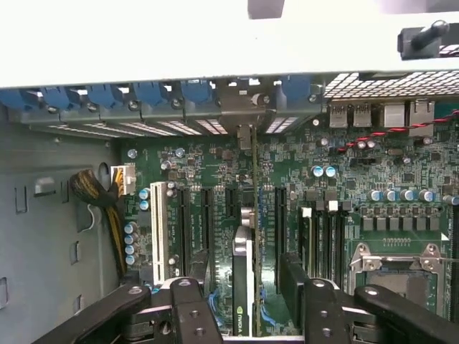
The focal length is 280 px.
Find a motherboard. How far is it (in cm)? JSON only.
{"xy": [362, 208], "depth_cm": 23.2}
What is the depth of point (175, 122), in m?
0.148
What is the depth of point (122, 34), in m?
0.088
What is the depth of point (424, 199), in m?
0.222
